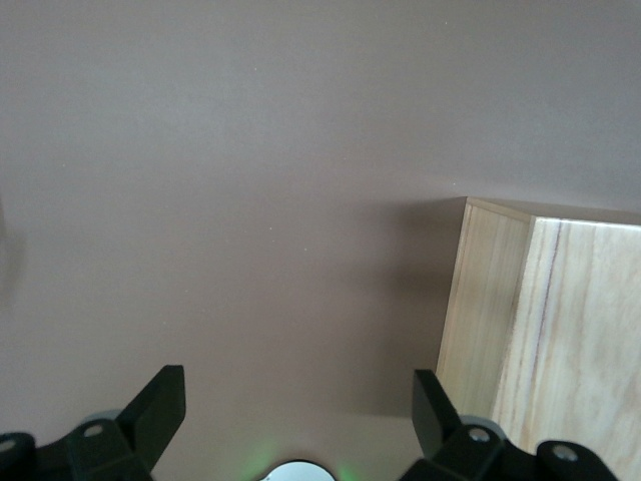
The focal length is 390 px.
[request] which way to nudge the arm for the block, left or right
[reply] Right!
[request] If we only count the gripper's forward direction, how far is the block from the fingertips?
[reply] Close to 0.28 m.
